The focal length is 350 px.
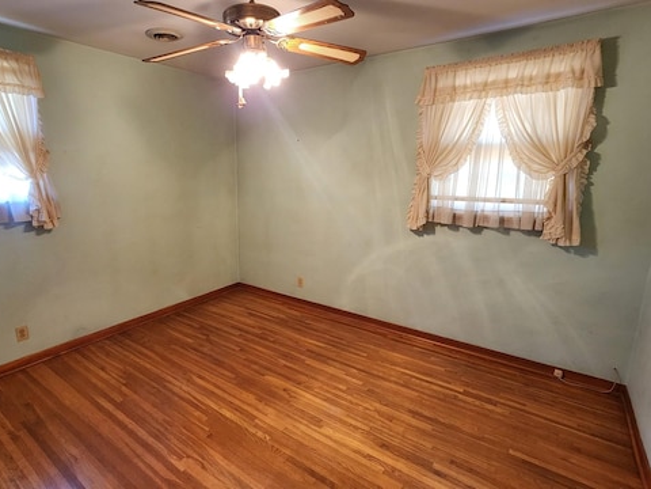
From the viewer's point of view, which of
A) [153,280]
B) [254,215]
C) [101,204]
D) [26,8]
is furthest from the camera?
[254,215]

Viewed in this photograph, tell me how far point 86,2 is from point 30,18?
0.55 m

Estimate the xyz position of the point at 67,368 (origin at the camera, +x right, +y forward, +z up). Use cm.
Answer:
(-194, 244, -93)

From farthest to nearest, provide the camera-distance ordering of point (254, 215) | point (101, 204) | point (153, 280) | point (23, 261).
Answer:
point (254, 215), point (153, 280), point (101, 204), point (23, 261)

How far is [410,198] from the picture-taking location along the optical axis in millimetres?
3140

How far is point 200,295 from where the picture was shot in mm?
3843

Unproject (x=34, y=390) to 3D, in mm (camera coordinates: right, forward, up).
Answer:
(-1965, 2170, -985)

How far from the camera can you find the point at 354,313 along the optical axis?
142 inches

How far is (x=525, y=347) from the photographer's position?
2.89 meters

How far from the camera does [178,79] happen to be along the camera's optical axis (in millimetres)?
3259

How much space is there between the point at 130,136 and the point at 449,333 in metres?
3.24

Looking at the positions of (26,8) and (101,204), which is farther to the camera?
(101,204)

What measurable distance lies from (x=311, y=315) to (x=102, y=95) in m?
2.75

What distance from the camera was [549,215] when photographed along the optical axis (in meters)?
2.58

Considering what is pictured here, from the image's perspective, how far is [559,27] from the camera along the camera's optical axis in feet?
8.08

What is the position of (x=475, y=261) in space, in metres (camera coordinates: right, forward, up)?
(1.16, 2.96, -0.13)

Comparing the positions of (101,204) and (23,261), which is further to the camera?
(101,204)

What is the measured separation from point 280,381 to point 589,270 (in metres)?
2.23

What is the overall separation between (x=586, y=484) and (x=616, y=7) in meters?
2.63

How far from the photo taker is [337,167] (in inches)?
136

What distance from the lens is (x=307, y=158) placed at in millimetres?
3596

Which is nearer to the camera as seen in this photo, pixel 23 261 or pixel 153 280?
pixel 23 261

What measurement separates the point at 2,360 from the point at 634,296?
4327mm
